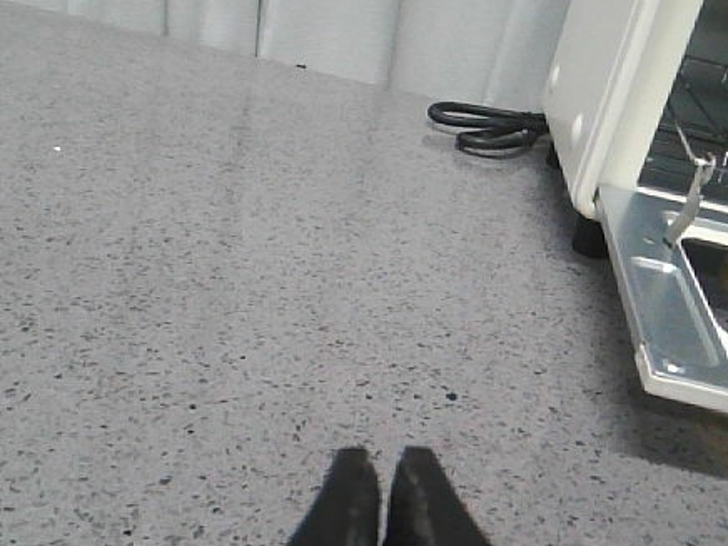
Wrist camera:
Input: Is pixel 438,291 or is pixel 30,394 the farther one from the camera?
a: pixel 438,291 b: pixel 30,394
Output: a: pixel 438,291
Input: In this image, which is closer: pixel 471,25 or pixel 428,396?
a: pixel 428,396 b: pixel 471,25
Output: a: pixel 428,396
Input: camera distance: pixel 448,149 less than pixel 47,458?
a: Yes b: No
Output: b: No
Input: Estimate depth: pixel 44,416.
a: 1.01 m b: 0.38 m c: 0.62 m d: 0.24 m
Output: d: 0.24 m
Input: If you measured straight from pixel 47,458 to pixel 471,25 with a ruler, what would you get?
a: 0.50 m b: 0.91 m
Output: a: 0.50 m
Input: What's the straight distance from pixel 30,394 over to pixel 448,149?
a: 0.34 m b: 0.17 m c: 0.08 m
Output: a: 0.34 m
